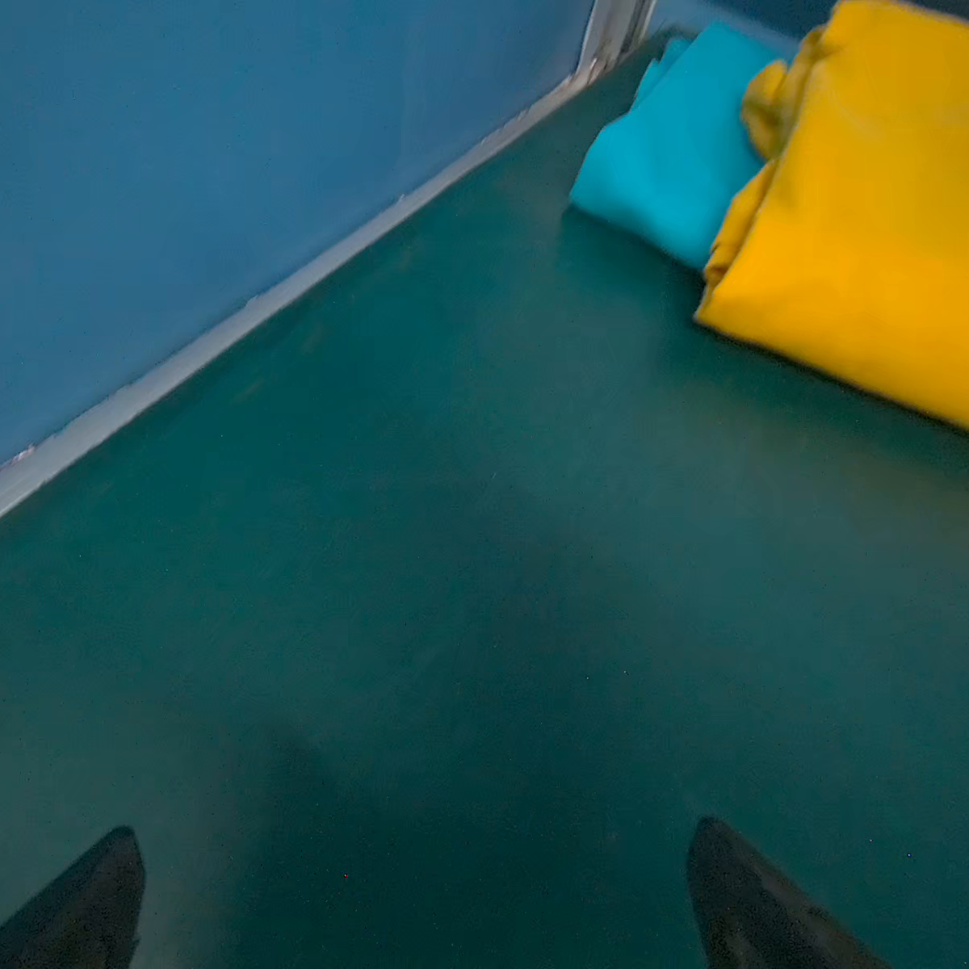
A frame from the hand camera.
How far do I need to slide sideways to line up with the yellow cloth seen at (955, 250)? Answer in a sentence. The horizontal offset in the image from the tool tip to the yellow cloth is 0.195 m to the right.
In the approach direction, what's the distance between the fingertips and the yellow cloth? Answer in a sentence. Measured along the approach axis, the fingertips are short of the yellow cloth by 0.147 m.
What vertical correction in the tool frame aligns the tool tip with the yellow cloth? Answer in a sentence. In the tool frame, the up-or-down offset from the tool line to the yellow cloth is 0.075 m up.
